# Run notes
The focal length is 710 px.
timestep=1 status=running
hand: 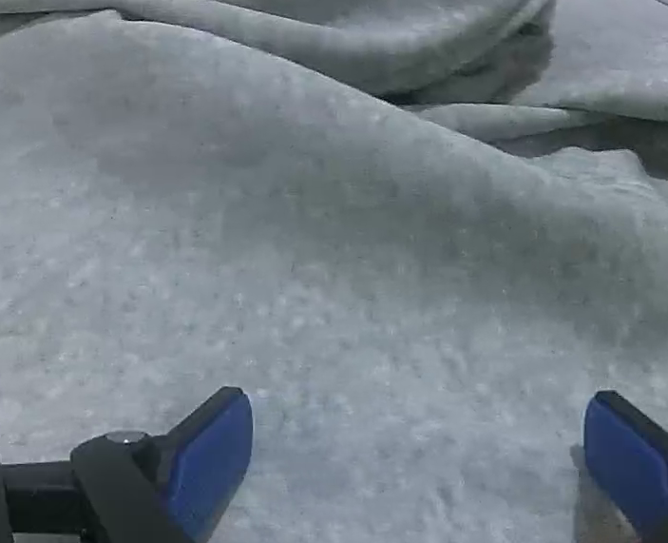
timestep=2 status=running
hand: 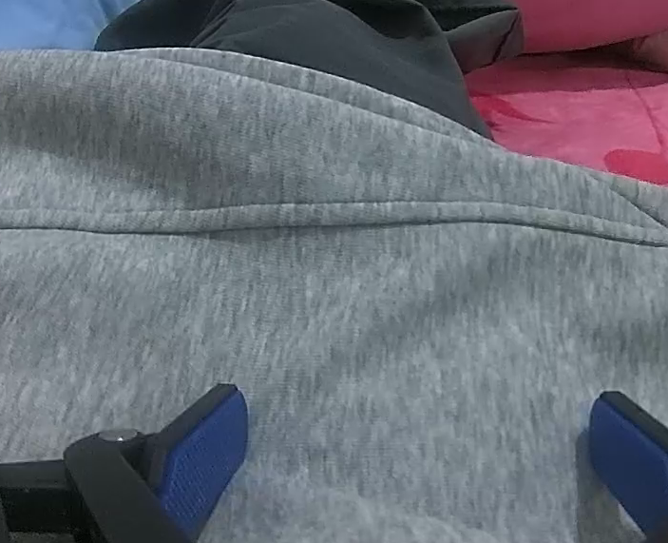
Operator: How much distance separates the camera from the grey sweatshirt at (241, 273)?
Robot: 17.4 cm
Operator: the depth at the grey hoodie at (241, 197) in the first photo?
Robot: 21.0 cm
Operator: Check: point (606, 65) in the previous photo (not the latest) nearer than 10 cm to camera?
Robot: nope
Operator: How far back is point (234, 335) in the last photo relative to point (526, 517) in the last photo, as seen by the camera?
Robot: 2.7 cm
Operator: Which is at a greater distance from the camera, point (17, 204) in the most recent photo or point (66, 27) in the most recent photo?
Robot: point (66, 27) in the most recent photo
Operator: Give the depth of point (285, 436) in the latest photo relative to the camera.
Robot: 14.8 cm
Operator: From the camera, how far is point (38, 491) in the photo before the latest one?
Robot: 9.2 cm
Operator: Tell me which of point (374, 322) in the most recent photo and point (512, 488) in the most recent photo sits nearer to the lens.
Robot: point (512, 488) in the most recent photo
